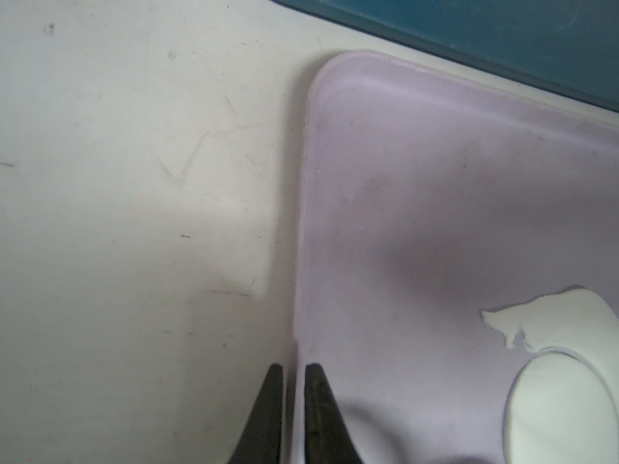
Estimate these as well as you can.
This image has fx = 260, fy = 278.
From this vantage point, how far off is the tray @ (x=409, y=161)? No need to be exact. 13 cm
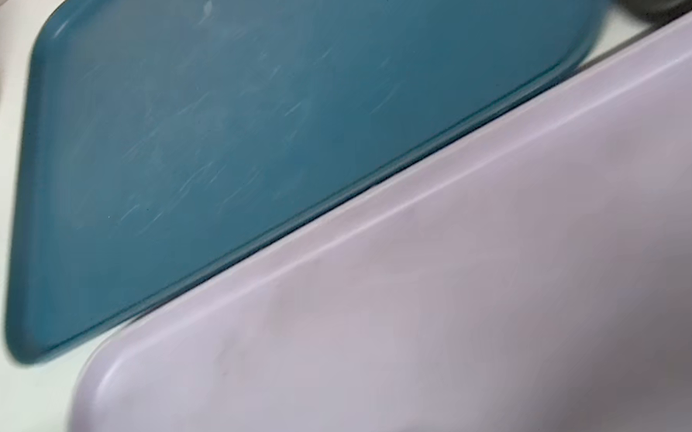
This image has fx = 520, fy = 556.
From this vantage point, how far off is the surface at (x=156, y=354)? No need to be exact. 28 cm
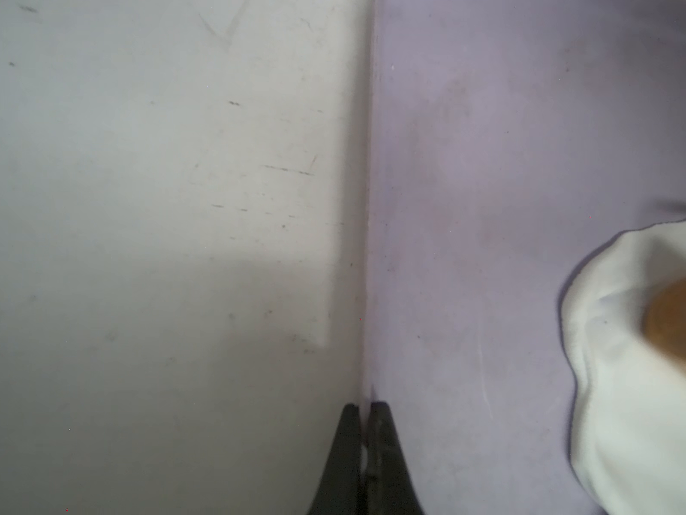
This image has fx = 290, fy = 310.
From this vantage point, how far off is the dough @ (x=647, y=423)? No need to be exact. 11 cm
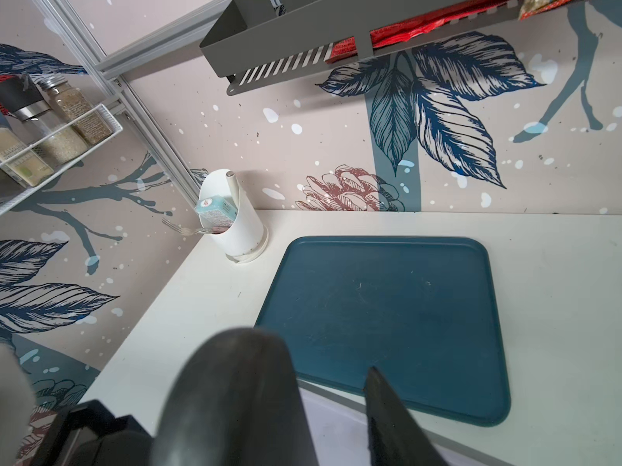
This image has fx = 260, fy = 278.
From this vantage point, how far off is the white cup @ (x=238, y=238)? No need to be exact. 57 cm
